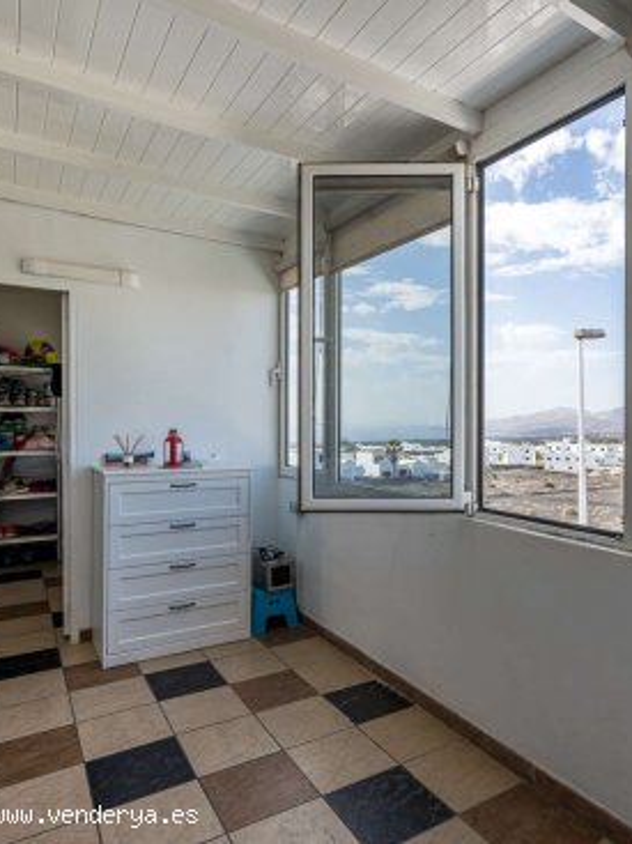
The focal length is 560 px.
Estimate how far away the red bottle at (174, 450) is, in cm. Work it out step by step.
Edge pixels: (172, 427), (173, 468)
True size: about 24.3 cm
Size in pixels = sqrt((173 - 172)^2 + (468 - 427)^2) = 41 px
Distance = focal length * true size / size in pixels = 560 * 24.3 / 41 = 331.9 cm
